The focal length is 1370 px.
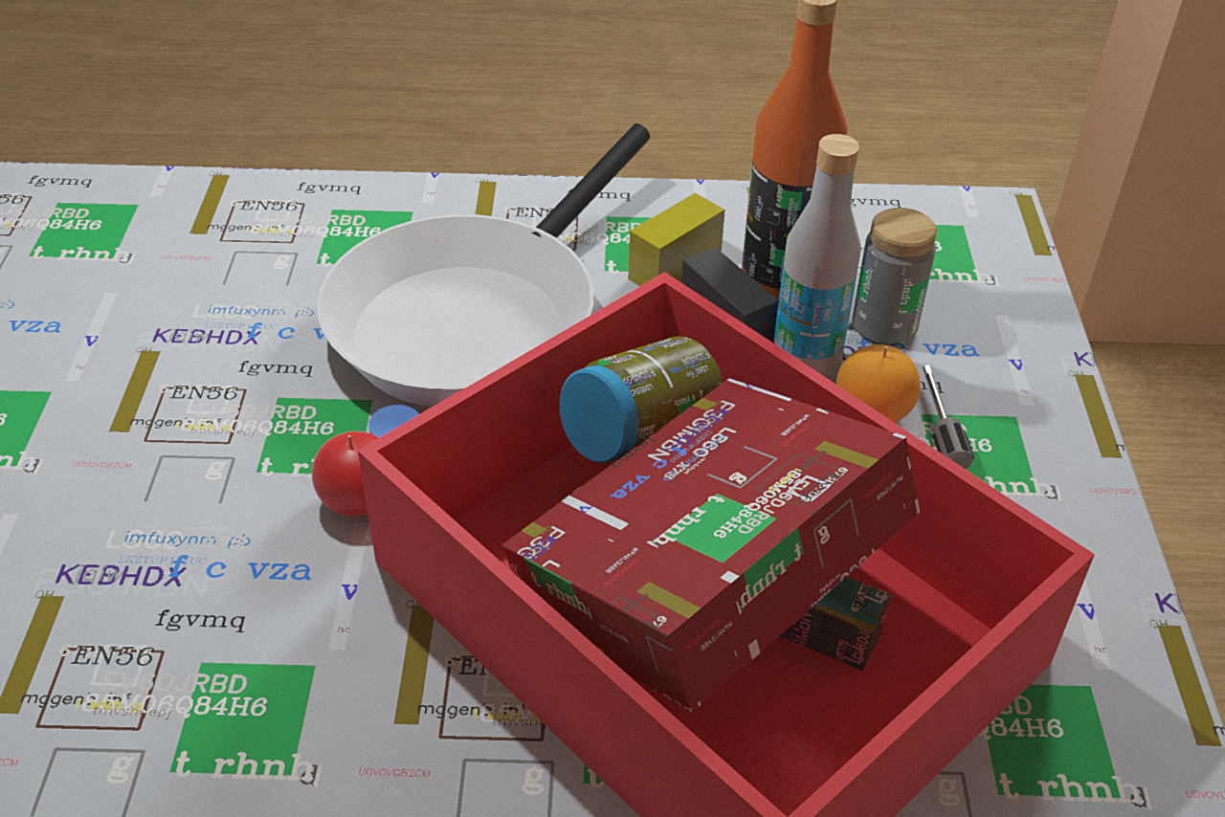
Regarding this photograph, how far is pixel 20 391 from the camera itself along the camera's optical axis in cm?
116.5

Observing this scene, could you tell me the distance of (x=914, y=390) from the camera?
1118 millimetres

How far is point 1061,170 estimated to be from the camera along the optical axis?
2854 mm

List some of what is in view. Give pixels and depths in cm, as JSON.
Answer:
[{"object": "screwdriver", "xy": [948, 430], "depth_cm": 111.4}, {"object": "pan", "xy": [461, 292], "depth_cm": 126.5}]

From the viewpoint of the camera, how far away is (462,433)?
101.2 cm

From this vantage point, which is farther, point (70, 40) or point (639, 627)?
point (70, 40)

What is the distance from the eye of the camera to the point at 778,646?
98.2 cm

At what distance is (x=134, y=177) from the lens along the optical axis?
1397 mm

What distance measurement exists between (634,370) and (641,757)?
0.906 feet

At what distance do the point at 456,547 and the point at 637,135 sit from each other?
1.894 ft

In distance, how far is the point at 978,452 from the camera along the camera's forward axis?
113.1 centimetres

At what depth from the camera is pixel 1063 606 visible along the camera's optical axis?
91.1cm

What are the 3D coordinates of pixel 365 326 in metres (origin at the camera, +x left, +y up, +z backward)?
(0.221, 0.073, -1.227)

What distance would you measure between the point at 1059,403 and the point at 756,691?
41.2cm

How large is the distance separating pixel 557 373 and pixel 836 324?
242 mm

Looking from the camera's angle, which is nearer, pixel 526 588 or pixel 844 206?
pixel 526 588

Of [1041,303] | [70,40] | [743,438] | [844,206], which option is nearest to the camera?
[743,438]

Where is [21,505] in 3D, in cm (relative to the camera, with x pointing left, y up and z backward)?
(46.2, -7.6, -107.2)
